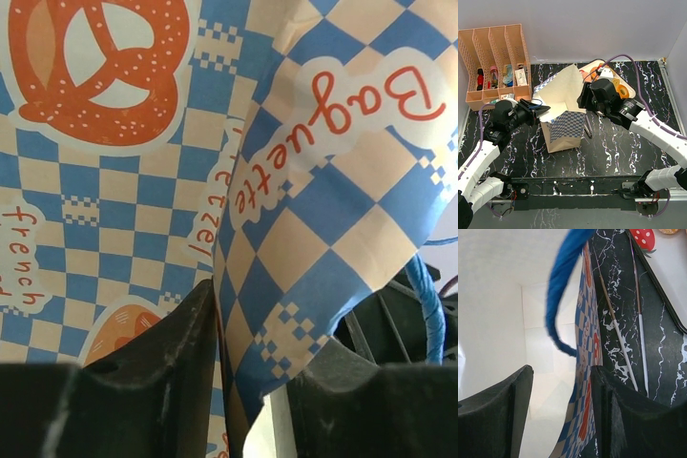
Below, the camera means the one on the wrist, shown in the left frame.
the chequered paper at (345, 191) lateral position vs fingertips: right: 2 cm
